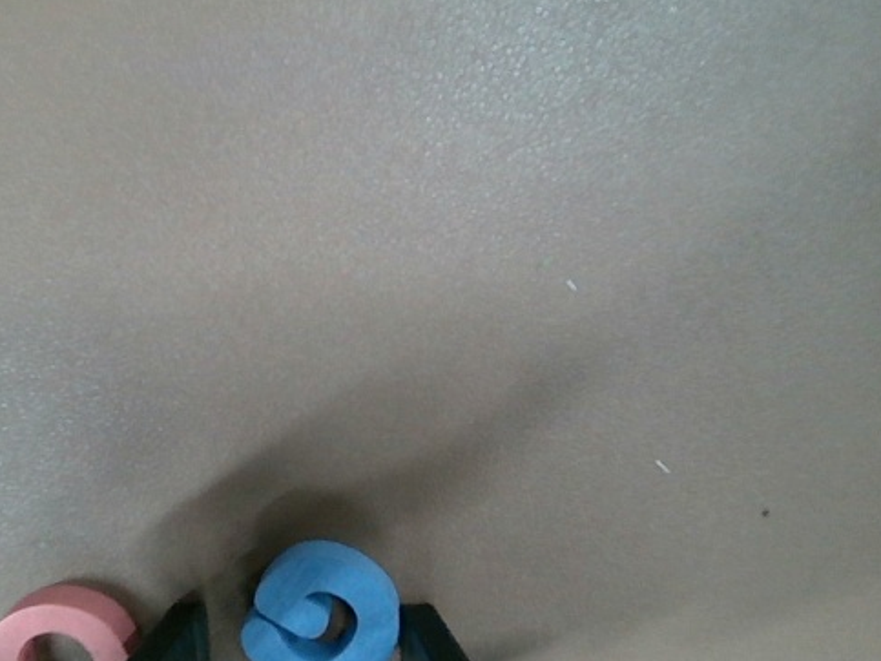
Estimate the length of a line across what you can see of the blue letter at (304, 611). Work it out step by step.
Physical size ≈ 3.1 cm
Endpoints: (257, 587), (390, 654)
Apparent size = sqrt((390 - 257)^2 + (654 - 587)^2) = 149 px
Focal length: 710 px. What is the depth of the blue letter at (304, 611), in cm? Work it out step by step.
Depth = focal length * physical size / apparent size = 710 * 3.1 / 149 = 14.8 cm
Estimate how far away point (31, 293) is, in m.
0.142
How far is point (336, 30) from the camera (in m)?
0.131
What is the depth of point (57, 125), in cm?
13.6
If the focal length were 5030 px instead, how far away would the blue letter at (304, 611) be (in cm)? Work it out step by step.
Depth = focal length * physical size / apparent size = 5030 * 3.1 / 149 = 104.7 cm
